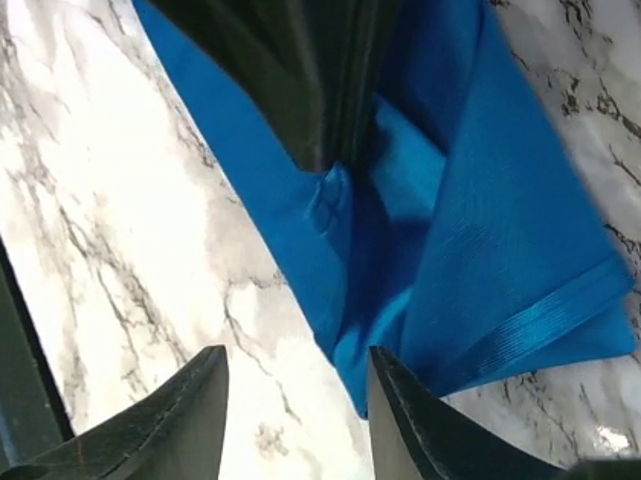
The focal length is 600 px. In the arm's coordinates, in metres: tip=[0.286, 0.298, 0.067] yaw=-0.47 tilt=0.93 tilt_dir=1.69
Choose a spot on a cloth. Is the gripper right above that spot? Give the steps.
Cloth: pixel (463, 256)
Where the gripper would land: (358, 338)
Gap right in the image ≈ 0.033 m
Gap up in the image ≈ 0.026 m
Image right, in the arm's axes = (cos(yaw), sin(yaw)) = (cos(-0.47), sin(-0.47)) = (0.892, -0.453)
Image up, in the arm's axes = (-sin(yaw), cos(yaw)) = (0.453, 0.892)
Move = gap right × image right + gap up × image up = 0.033 × (0.892, -0.453) + 0.026 × (0.453, 0.892) = (0.041, 0.008) m
Goal = tip + move = (0.286, 0.298) + (0.041, 0.008) = (0.327, 0.306) m
Length of the move = √(0.041² + 0.008²) = 0.042 m
Lined up (within 0.02 m)? 0.042 ≥ 0.02, so no
